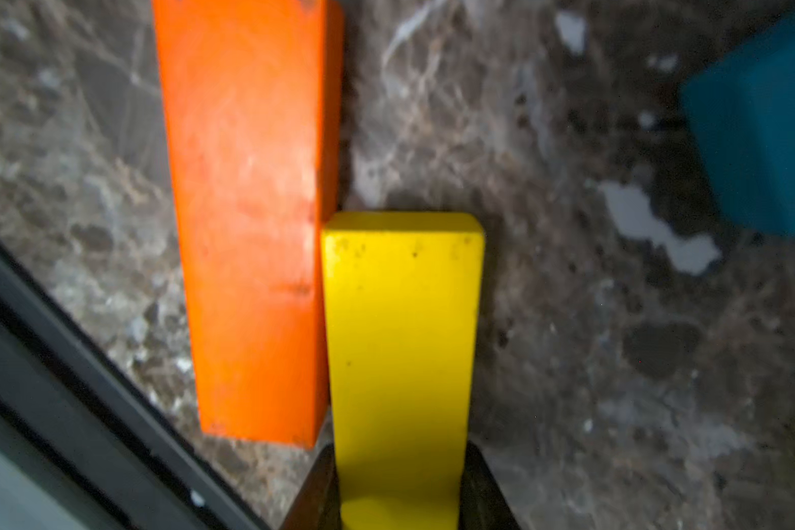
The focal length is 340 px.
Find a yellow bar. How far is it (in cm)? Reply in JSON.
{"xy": [403, 262], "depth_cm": 6.5}
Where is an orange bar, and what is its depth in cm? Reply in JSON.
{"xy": [247, 33], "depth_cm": 5.6}
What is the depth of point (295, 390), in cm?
7.7
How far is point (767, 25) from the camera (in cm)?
6.2
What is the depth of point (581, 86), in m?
0.067
